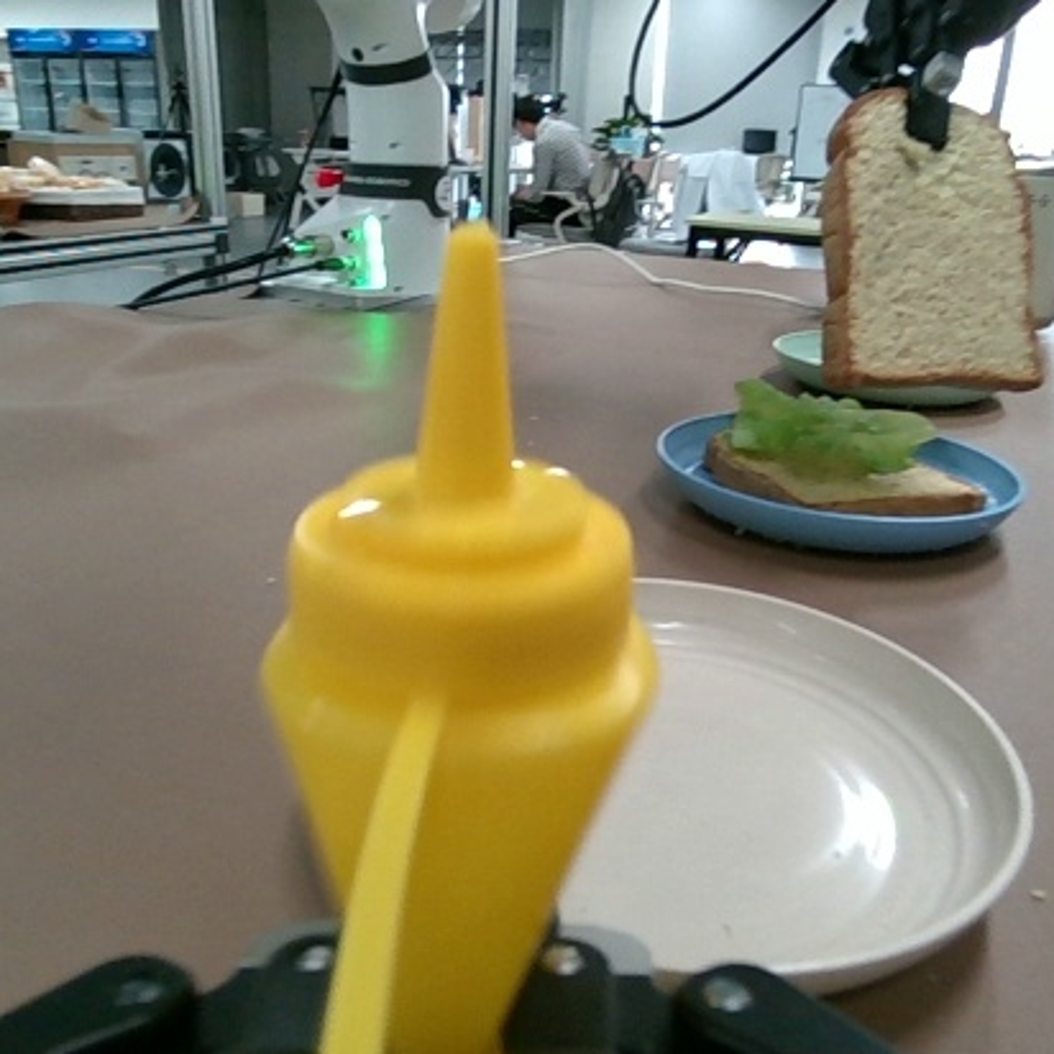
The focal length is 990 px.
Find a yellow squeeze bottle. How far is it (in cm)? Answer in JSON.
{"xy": [459, 663], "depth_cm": 9.1}
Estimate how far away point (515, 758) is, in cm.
9.3
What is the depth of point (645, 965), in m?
0.154
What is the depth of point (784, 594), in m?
0.442
